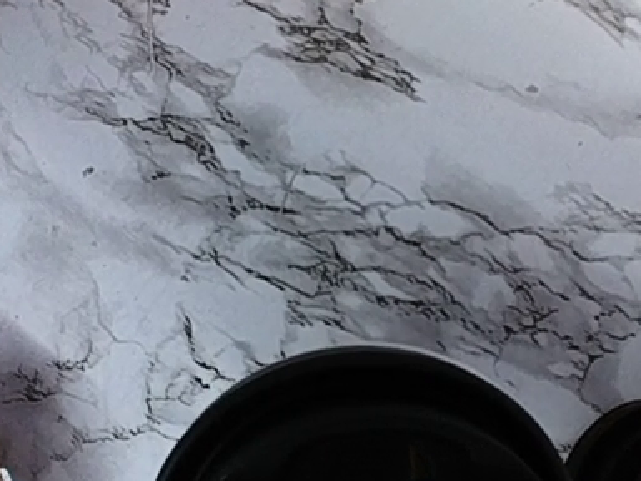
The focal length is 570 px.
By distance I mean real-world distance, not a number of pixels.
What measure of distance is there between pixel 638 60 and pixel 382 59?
138mm

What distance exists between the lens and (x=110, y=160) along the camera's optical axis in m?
0.230

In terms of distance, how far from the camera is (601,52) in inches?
10.12

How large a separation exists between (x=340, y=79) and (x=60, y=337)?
15.9 cm

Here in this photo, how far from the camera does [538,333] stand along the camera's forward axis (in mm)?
225

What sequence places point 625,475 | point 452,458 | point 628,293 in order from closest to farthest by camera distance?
point 452,458 → point 625,475 → point 628,293

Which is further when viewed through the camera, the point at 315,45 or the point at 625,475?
the point at 315,45

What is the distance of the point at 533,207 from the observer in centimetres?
23.7

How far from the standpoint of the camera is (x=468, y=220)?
23.4 centimetres

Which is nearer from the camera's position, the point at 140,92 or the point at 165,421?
the point at 165,421

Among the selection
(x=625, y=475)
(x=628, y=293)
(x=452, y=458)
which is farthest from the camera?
(x=628, y=293)

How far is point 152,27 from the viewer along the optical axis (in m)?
0.245

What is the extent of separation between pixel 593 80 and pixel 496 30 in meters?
0.054

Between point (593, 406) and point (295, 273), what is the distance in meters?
0.139

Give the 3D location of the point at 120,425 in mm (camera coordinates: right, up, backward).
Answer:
(-79, -71, -209)

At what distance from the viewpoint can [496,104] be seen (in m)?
0.246

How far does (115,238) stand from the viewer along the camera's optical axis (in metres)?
0.224

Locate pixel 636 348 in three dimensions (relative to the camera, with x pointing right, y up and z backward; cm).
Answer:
(14.1, -4.7, -22.6)

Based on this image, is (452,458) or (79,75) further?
(79,75)

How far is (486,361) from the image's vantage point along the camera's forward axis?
222mm

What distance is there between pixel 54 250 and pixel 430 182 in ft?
0.522

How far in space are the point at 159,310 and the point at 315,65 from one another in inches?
4.82

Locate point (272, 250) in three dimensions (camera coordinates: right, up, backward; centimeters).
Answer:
(-1.9, -0.4, -22.6)
